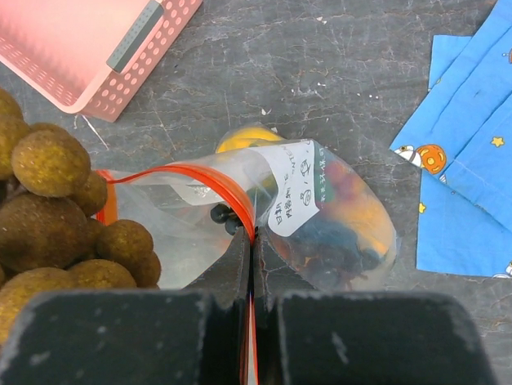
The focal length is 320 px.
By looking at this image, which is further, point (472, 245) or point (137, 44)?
point (472, 245)

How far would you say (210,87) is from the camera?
0.39 meters

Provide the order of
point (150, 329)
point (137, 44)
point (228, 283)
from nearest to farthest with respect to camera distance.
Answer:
point (150, 329), point (228, 283), point (137, 44)

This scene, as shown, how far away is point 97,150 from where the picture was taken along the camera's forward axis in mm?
403

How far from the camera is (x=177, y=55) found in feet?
1.30

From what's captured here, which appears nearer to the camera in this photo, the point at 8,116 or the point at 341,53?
the point at 8,116

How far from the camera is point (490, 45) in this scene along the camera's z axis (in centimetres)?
34.5

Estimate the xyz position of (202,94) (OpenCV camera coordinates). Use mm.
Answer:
(-66, -119, 390)

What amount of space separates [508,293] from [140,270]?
395 millimetres

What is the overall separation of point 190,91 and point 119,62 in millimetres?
95

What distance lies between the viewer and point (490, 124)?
1.132 feet

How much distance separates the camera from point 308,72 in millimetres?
376

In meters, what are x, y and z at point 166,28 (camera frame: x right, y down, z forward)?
(-0.101, -0.187, 0.361)

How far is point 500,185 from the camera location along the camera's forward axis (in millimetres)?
342

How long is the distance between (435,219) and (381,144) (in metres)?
0.10

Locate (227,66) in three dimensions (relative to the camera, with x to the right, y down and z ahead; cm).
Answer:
(-3.5, -15.3, 38.7)

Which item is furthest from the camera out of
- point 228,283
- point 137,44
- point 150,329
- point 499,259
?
point 499,259

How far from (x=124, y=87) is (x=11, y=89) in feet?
0.60

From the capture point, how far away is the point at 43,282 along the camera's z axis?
0.08m

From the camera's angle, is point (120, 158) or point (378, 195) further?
point (120, 158)

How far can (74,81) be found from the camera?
1.337ft

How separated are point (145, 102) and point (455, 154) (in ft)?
1.21

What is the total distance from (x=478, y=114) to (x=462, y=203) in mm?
99
